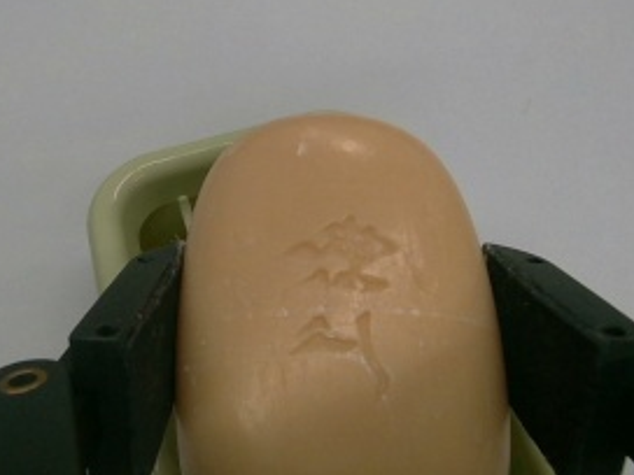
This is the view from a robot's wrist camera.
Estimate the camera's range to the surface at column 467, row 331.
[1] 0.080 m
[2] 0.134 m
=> 1
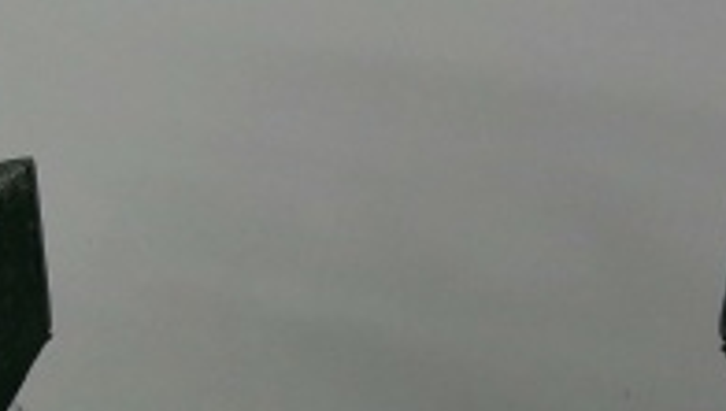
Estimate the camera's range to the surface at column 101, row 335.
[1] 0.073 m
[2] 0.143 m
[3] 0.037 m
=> 2
